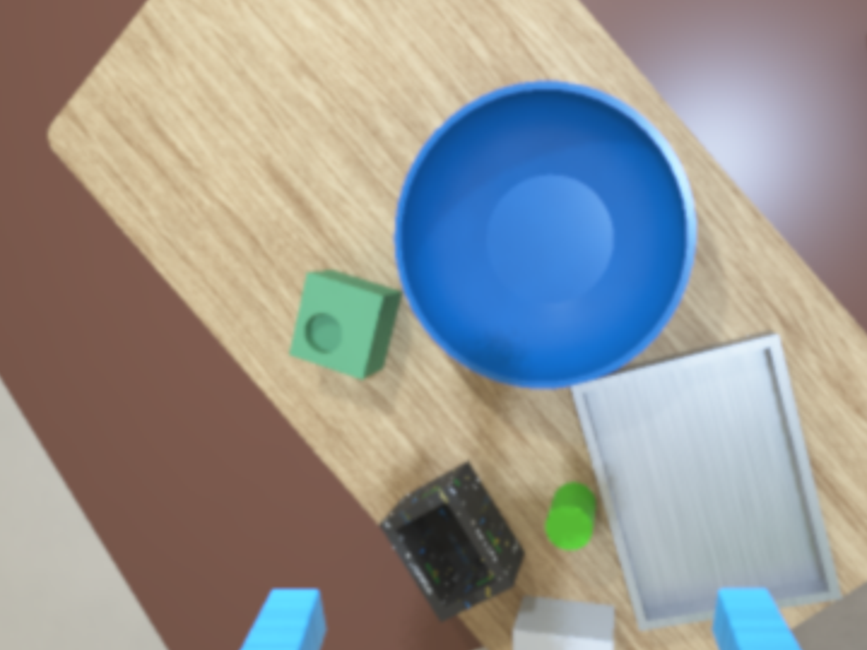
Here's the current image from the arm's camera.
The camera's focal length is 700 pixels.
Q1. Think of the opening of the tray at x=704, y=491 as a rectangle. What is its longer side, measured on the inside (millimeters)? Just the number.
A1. 176

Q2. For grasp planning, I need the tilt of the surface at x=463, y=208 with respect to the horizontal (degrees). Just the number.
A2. 34

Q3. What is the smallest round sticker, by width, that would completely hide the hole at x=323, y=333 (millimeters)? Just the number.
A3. 29

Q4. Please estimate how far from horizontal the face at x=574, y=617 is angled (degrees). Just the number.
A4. 90

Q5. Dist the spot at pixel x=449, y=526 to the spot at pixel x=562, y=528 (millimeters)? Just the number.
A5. 103

